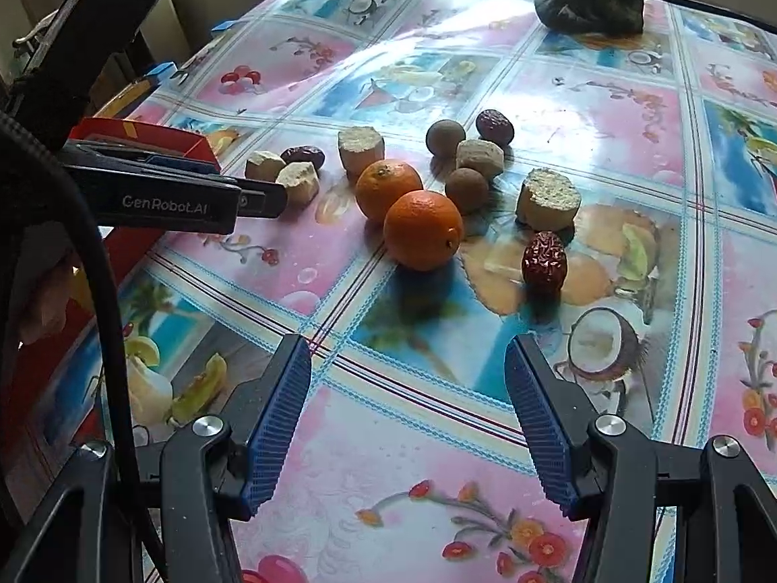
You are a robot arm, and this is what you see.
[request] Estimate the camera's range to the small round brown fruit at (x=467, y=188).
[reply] around 7.9 in
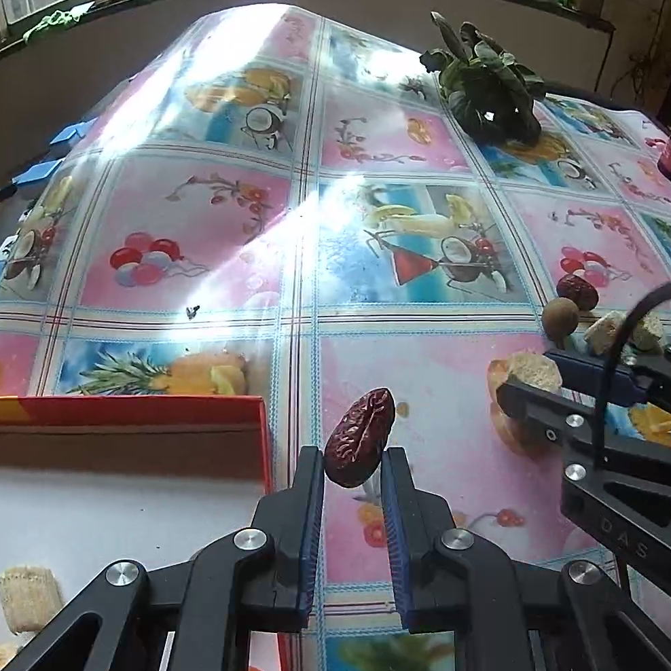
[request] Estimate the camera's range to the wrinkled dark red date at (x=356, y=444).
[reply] around 4.7 in
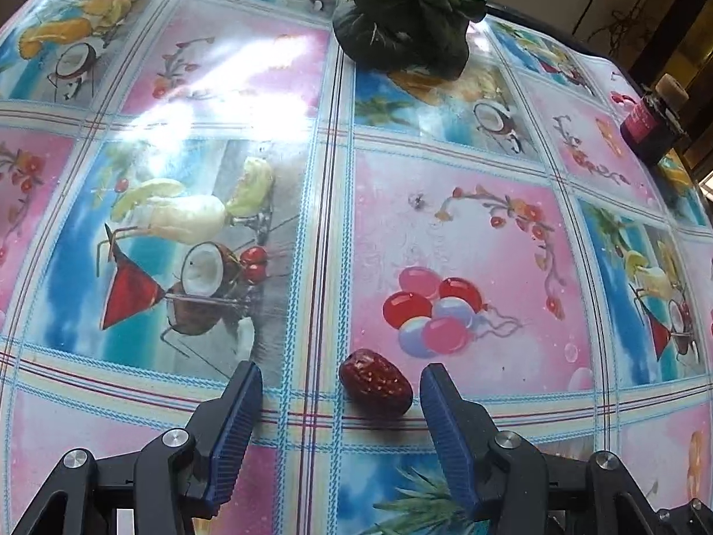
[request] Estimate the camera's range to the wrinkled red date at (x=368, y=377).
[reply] around 4.6 in
